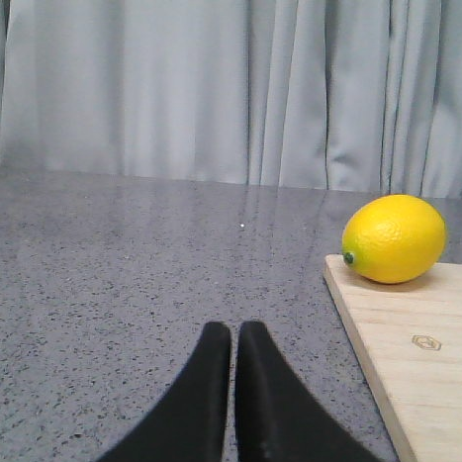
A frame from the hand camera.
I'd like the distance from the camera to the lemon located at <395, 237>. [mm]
354 millimeters
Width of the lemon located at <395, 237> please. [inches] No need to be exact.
3 inches
